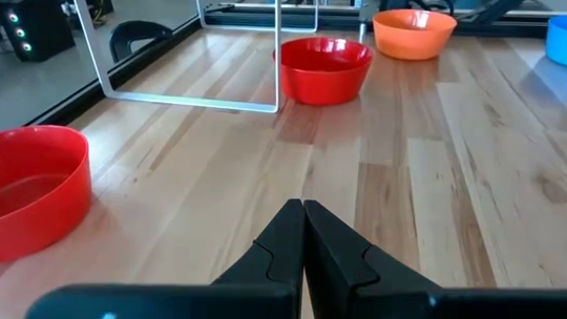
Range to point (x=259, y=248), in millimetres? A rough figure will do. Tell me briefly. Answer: Point (x=259, y=248) sits about 71 millimetres away.
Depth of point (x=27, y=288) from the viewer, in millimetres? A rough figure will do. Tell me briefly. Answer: 206 millimetres, roughly.
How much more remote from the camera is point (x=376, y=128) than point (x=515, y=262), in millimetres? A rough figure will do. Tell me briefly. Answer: That's about 132 millimetres.
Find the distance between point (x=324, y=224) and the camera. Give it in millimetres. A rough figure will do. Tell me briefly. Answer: That's 87 millimetres.
